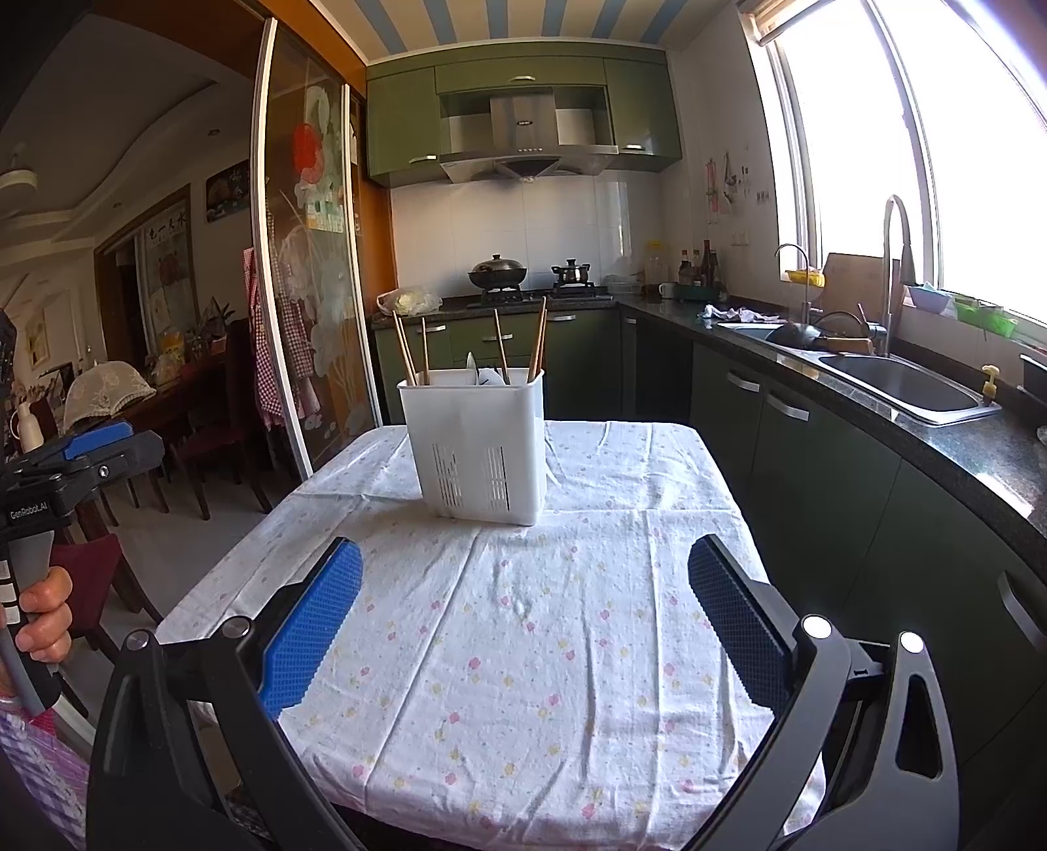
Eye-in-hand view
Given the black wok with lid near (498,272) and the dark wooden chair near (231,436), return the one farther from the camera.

The black wok with lid.

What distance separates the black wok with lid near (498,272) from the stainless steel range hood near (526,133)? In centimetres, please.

84.3 cm.

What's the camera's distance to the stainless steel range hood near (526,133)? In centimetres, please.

176.3 cm.

